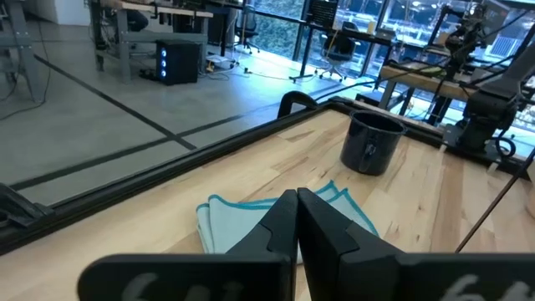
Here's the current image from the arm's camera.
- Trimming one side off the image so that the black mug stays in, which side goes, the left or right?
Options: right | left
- left
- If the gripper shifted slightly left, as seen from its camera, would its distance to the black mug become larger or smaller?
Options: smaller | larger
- larger
